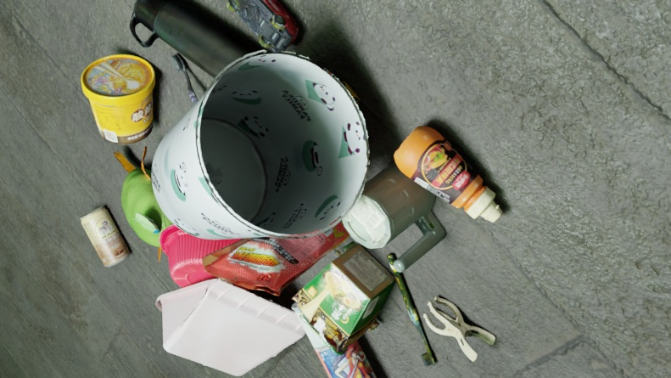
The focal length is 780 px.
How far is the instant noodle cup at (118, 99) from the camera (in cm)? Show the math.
Edges: (122, 53), (122, 145)
Actual size ≈ 15.4 cm
Size in the image = 145 - 53 = 92 px
Distance = focal length · actual size / size in the image = 780 · 15.4 / 92 = 130.6 cm
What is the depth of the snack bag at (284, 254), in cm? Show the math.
Edges: (202, 263), (349, 237)
Actual size ≈ 21.3 cm
Size in the image = √((349 - 202)² + (263 - 237)²) = 149 px
Distance = focal length · actual size / size in the image = 780 · 21.3 / 149 = 111.5 cm
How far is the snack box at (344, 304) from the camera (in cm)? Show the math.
Edges: (314, 328), (383, 264)
Actual size ≈ 13.8 cm
Size in the image = √((383 - 314)² + (328 - 264)²) = 94 px
Distance = focal length · actual size / size in the image = 780 · 13.8 / 94 = 114.5 cm
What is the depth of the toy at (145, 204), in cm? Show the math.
Edges: (123, 152), (160, 260)
Actual size ≈ 20.2 cm
Size in the image = √((160 - 123)² + (260 - 152)²) = 114 px
Distance = focal length · actual size / size in the image = 780 · 20.2 / 114 = 138.2 cm
